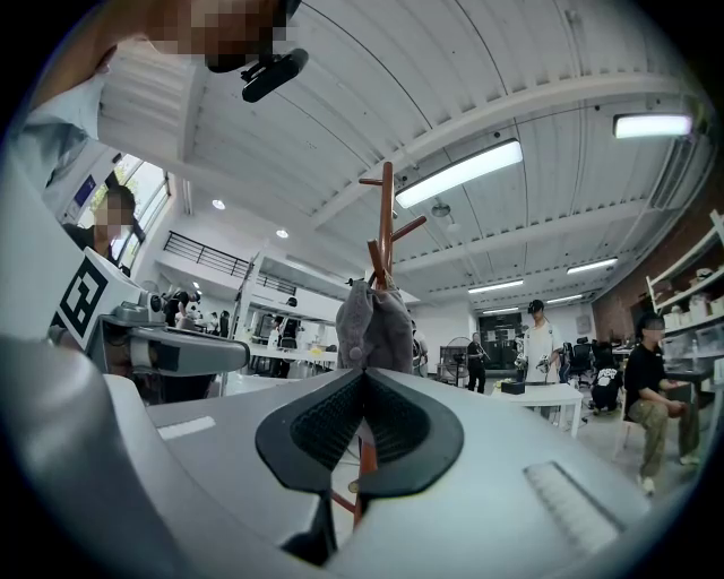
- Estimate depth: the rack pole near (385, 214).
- I'd estimate 40.2 centimetres.
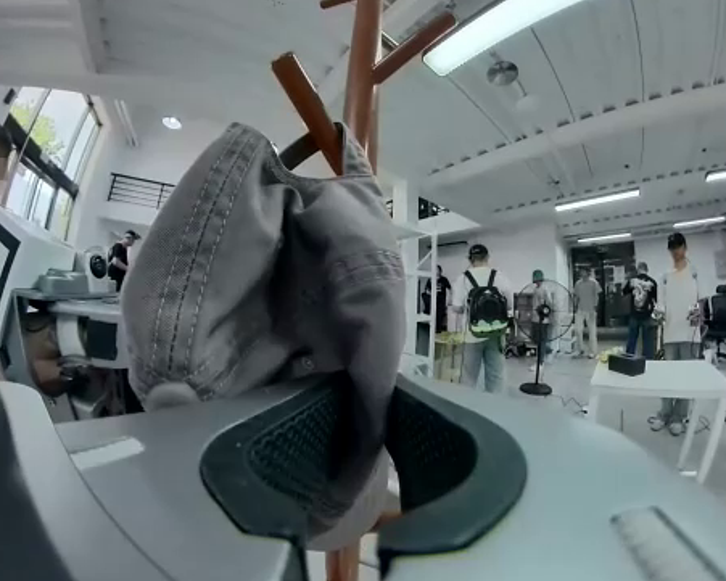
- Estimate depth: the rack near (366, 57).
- I'd estimate 16.6 centimetres.
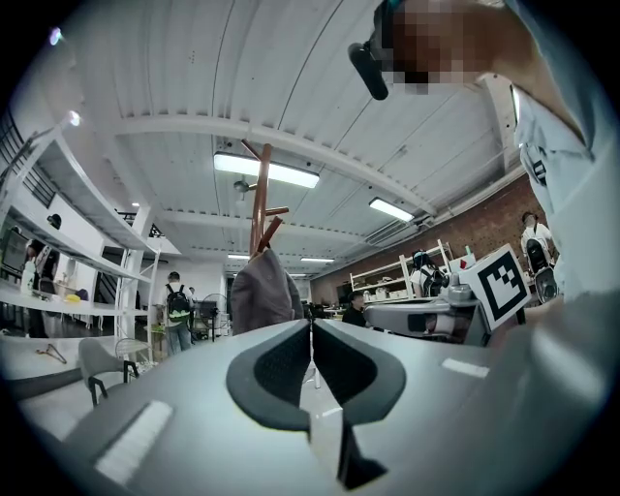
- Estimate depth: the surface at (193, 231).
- I'd estimate 314.4 centimetres.
